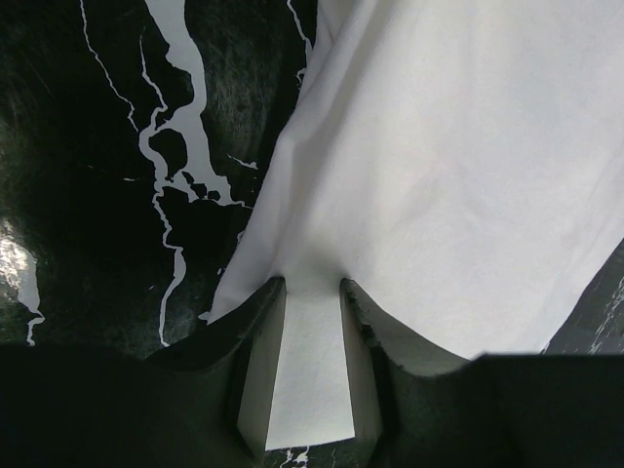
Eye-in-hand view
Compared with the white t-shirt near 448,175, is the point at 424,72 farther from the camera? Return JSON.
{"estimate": false}

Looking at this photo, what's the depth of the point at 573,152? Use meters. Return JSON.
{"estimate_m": 0.175}

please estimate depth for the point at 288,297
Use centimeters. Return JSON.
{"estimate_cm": 14.3}

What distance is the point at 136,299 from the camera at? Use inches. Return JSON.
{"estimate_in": 5.0}

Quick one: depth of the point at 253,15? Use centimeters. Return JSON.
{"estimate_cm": 10.6}

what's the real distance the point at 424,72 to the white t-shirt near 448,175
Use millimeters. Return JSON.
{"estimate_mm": 44}

